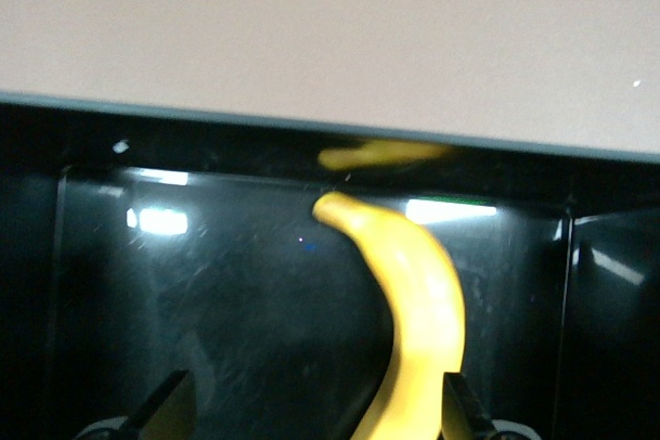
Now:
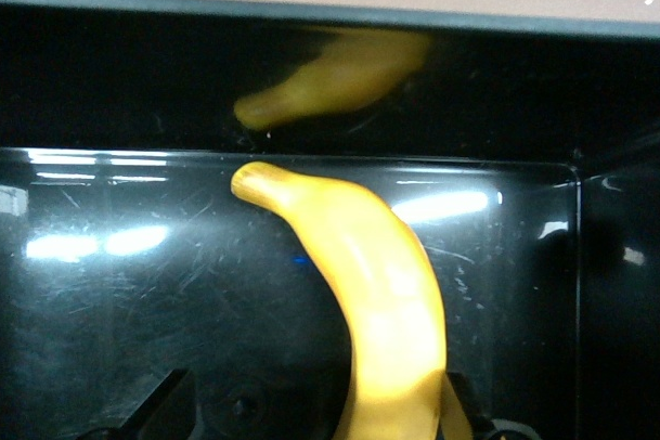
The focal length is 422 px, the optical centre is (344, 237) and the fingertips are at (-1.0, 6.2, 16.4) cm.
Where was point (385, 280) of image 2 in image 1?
[425, 288]
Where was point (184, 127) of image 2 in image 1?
[278, 165]
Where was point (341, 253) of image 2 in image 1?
[395, 265]
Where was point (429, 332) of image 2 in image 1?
[454, 329]
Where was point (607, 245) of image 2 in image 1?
[591, 267]
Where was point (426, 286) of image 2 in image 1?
[454, 295]
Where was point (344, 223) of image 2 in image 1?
[398, 245]
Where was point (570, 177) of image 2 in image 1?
[565, 215]
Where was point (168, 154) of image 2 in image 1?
[263, 180]
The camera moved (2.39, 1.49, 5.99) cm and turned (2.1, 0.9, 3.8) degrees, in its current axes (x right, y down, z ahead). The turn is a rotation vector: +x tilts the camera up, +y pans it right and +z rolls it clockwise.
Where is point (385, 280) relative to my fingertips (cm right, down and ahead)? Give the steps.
Same point in image 1: (425, 288)
Lens distortion: small
With the camera's turn undone = (425, 288) rotated by (-2.1, -0.9, -3.8) degrees = (422, 298)
Shift in x = 422 - 385 = 37 px
Pixels from centre = 422 - 344 = 78 px
Depth = (focal length × move right - pixels from centre × move ahead) / shift = (422 × 2.39 - 78 × 5.99) / 37 = (1008.58 - 467.22) / 37 = 541.36 / 37 = 14.6 cm
Right of the camera = (x - centre x) × depth / focal length = (385 - 344) × 14.6 / 422 = 1.4 cm
Down from the camera = (y - centre y) × depth / focal length = (280 - 237) × 14.6 / 422 = 1.5 cm
Offset = (right, down, depth) - fingertips = (1.4, 1.5, 14.6) - (-1.0, 6.2, 16.4) = (2.4, -4.7, -1.8) cm
Between the fingers? no
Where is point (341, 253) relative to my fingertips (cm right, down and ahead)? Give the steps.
Same point in image 1: (395, 265)
Lens distortion: small
With the camera's turn undone = (395, 265) rotated by (-2.1, -0.9, -3.8) degrees = (391, 277)
Shift in x = 391 - 341 = 50 px
Pixels from centre = 391 - 344 = 47 px
Depth = (focal length × move right - pixels from centre × move ahead) / shift = (422 × 2.39 - 47 × 5.99) / 50 = (1008.58 - 281.53) / 50 = 727.05 / 50 = 14.5 cm
Right of the camera = (x - centre x) × depth / focal length = (341 - 344) × 14.5 / 422 = -0.1 cm
Down from the camera = (y - centre y) × depth / focal length = (253 - 237) × 14.5 / 422 = 0.5 cm
Offset = (right, down, depth) - fingertips = (-0.1, 0.5, 14.5) - (-1.0, 6.2, 16.4) = (0.9, -5.7, -1.9) cm
Between the fingers? no
